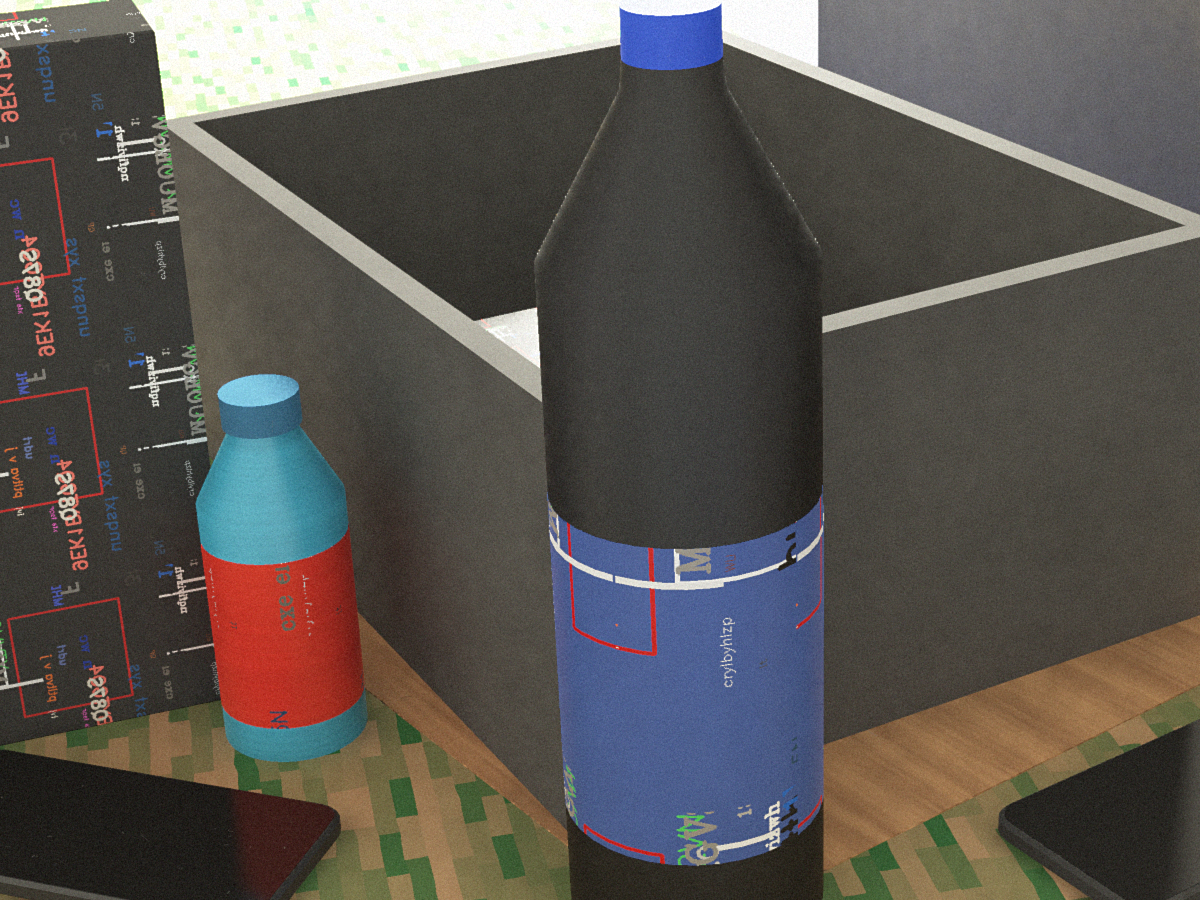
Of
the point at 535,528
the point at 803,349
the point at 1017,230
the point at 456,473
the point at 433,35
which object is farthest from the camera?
the point at 433,35

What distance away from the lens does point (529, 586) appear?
0.801m

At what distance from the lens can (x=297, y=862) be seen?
80.1cm

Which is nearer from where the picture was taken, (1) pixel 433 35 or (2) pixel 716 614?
(2) pixel 716 614

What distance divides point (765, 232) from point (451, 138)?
49.9 cm

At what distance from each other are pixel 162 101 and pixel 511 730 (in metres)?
0.264

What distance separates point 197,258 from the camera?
1.071 metres

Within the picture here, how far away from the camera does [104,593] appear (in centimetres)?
88.4

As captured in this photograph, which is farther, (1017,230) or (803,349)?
(1017,230)

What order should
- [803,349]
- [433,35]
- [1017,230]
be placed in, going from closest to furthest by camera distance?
1. [803,349]
2. [1017,230]
3. [433,35]

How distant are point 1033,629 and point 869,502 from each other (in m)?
0.111

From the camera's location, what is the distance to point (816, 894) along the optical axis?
0.770 meters

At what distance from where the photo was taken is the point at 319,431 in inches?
38.17

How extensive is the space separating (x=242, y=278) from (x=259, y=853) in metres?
0.305

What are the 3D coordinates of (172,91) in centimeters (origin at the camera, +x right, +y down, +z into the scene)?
(-33.1, -27.7, 175.6)

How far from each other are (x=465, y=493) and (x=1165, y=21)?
38.07 inches

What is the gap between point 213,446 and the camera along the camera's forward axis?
1123 millimetres

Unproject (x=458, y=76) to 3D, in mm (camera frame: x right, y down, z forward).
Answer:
(-70, -185, 1128)

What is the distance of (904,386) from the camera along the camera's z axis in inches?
32.48

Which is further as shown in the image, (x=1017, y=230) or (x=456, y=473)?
(x=1017, y=230)

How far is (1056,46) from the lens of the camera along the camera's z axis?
183.0cm

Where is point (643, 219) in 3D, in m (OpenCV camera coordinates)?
(0.013, -0.067, 0.656)

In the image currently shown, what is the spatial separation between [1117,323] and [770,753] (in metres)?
0.248
